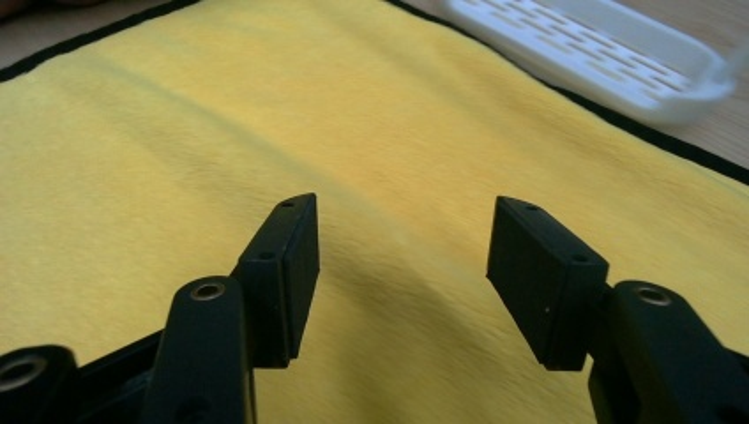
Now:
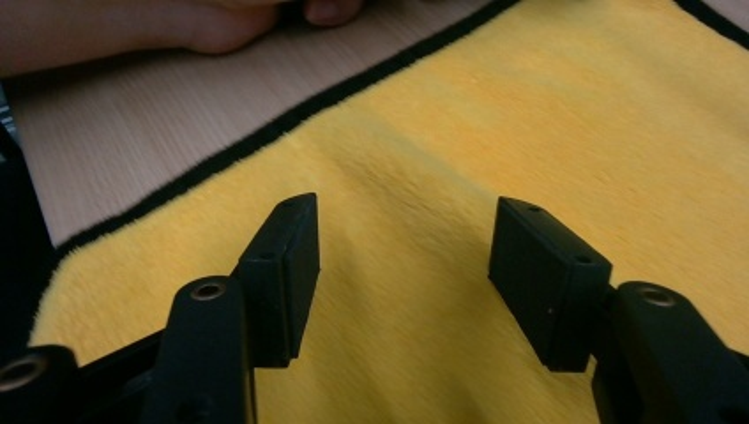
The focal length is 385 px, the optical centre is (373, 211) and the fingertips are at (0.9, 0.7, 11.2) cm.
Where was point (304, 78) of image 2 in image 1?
[48, 36]
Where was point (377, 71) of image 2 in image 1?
[110, 28]
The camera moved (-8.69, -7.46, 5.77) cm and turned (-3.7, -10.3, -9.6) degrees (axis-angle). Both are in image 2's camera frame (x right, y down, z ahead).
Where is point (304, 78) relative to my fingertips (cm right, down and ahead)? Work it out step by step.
Same point in image 1: (48, 36)
Lens distortion: small
Without the rotation = (48, 36) rotated by (3.7, 10.3, 9.6) degrees = (174, -15)
Shift in x = 174 - 304 = -130 px
Pixels from centre = 174 - 373 = -199 px
Depth = (focal length · move right - pixels from centre · move ahead) / shift = (385 · (-8.69) - (-199) · 5.77) / (-130) = (-3345.65 - (-1148.23)) / (-130) = -2197.42 / (-130) = 16.9 cm
Right of the camera = (x - centre x) · depth / focal length = (304 - 373) · 16.9 / 385 = -3.0 cm
Down from the camera = (y - centre y) · depth / focal length = (78 - 211) · 16.9 / 385 = -5.8 cm
Offset = (right, down, depth) - fingertips = (-3.0, -5.8, 16.9) - (0.9, 0.7, 11.2) = (-3.9, -6.5, 5.7) cm
If I closed now, would that point be between the fingertips? no
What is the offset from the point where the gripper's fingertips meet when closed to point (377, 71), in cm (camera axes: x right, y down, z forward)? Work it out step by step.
Same point in image 1: (110, 28)
Lens distortion: small
Without the rotation = (110, 28) rotated by (3.7, 10.3, 9.6) degrees = (227, -19)
Shift in x = 227 - 377 = -150 px
Pixels from centre = 227 - 373 = -146 px
Depth = (focal length · move right - pixels from centre · move ahead) / shift = (385 · (-8.69) - (-146) · 5.77) / (-150) = (-3345.65 - (-842.42)) / (-150) = -2503.23 / (-150) = 16.7 cm
Right of the camera = (x - centre x) · depth / focal length = (377 - 373) · 16.7 / 385 = 0.2 cm
Down from the camera = (y - centre y) · depth / focal length = (71 - 211) · 16.7 / 385 = -6.1 cm
Offset = (right, down, depth) - fingertips = (0.2, -6.1, 16.7) - (0.9, 0.7, 11.2) = (-0.7, -6.8, 5.5) cm
If I closed now, would that point be between the fingertips? no
